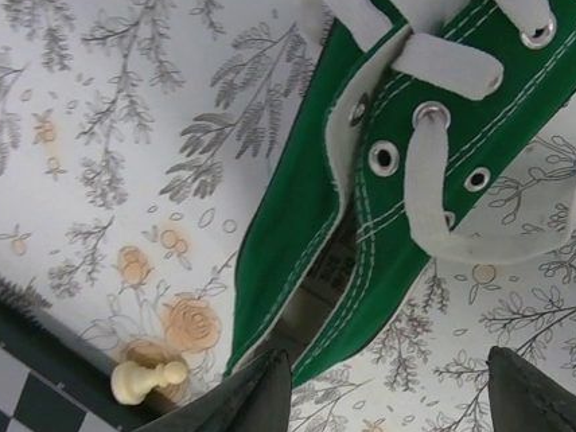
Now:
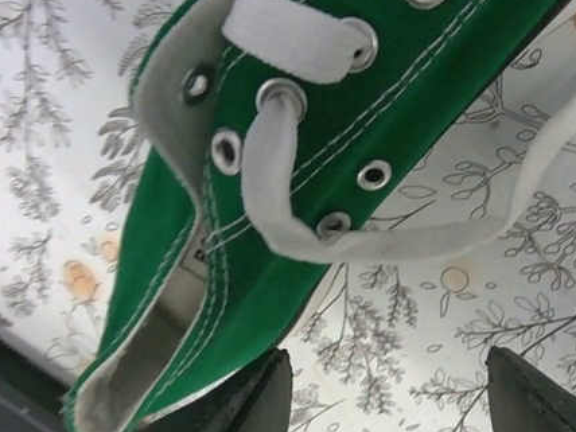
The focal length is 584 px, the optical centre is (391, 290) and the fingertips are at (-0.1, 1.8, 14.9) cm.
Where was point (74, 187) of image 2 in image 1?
[146, 180]
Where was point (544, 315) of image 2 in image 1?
[555, 304]
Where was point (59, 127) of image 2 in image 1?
[143, 126]
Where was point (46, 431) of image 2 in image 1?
[80, 406]
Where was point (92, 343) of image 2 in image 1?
[134, 326]
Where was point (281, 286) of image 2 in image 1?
[400, 273]
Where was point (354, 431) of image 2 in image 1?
[378, 408]
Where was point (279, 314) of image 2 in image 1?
[389, 300]
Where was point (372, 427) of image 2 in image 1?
[395, 404]
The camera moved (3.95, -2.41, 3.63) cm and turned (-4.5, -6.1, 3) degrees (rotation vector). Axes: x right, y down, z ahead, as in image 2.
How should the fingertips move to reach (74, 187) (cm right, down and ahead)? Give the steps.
In image 1: (146, 180)
Lens distortion: small
With the camera's turn undone = (146, 180) rotated by (4.5, 6.1, -3) degrees = (206, 148)
Shift in x = 206 - 74 = 132 px
Pixels from centre = 206 - 391 = -185 px
Depth = (focal length * move right - pixels from centre * move ahead) / shift = (584 * 3.95 - (-185) * 3.63) / 132 = (2306.8 - (-671.55)) / 132 = 2978.35 / 132 = 22.6 cm
Right of the camera = (x - centre x) * depth / focal length = (74 - 391) * 22.6 / 584 = -12.3 cm
Down from the camera = (y - centre y) * depth / focal length = (187 - 290) * 22.6 / 584 = -4.0 cm
Offset = (right, down, depth) - fingertips = (-12.3, -4.0, 22.6) - (-0.1, 1.8, 14.9) = (-12.2, -5.8, 7.7) cm
Is that point where the fingertips would close? no
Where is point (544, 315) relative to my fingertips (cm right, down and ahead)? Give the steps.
In image 1: (555, 304)
Lens distortion: small
With the camera's turn undone = (555, 304) rotated by (4.5, 6.1, -3) degrees = (624, 247)
Shift in x = 624 - 544 = 80 px
Pixels from centre = 624 - 391 = 233 px
Depth = (focal length * move right - pixels from centre * move ahead) / shift = (584 * 3.95 - 233 * 3.63) / 80 = (2306.8 - 845.79) / 80 = 1461.01 / 80 = 18.3 cm
Right of the camera = (x - centre x) * depth / focal length = (544 - 391) * 18.3 / 584 = 4.8 cm
Down from the camera = (y - centre y) * depth / focal length = (315 - 290) * 18.3 / 584 = 0.8 cm
Offset = (right, down, depth) - fingertips = (4.8, 0.8, 18.3) - (-0.1, 1.8, 14.9) = (4.9, -1.0, 3.4) cm
Is that point where the fingertips would close? no
